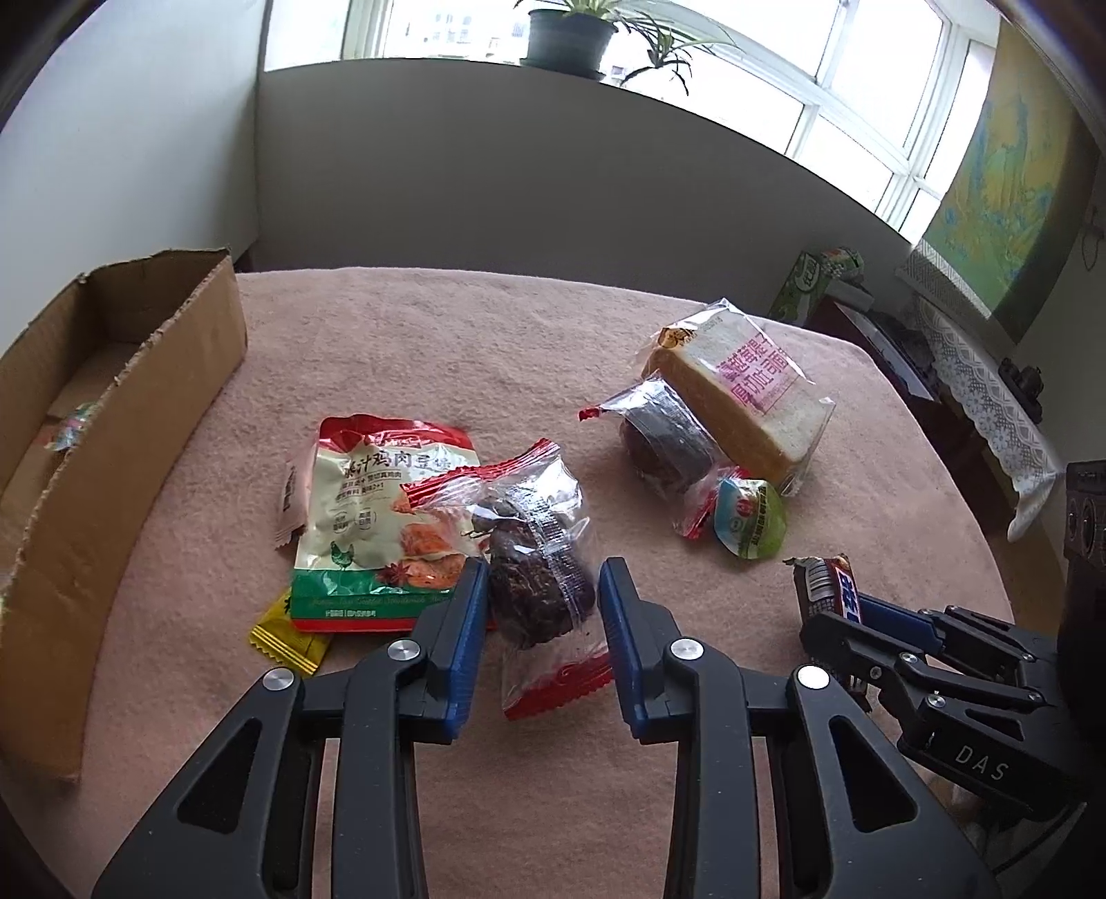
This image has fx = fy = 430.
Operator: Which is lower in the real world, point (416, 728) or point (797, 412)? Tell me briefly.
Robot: Point (797, 412) is lower.
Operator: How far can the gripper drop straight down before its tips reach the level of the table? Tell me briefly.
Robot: The tips are 2.7 centimetres up.
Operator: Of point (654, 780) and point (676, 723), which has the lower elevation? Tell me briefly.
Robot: It's point (654, 780).
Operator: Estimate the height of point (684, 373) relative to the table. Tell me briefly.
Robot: It's 2.5 centimetres up.
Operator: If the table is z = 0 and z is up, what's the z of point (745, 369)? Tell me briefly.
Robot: It's 3.5 centimetres up.
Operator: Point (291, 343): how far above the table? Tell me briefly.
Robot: Its height is 0.0 centimetres.
